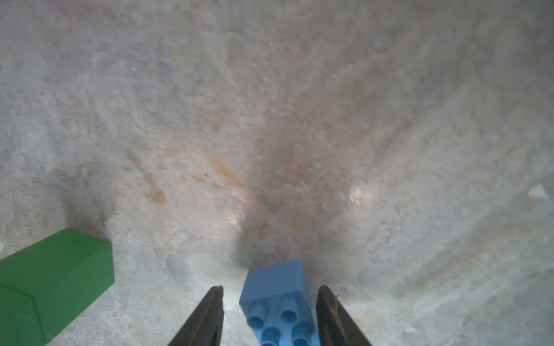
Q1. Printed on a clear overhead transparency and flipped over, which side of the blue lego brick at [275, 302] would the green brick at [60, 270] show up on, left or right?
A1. right

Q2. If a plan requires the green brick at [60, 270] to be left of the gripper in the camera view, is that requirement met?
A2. yes

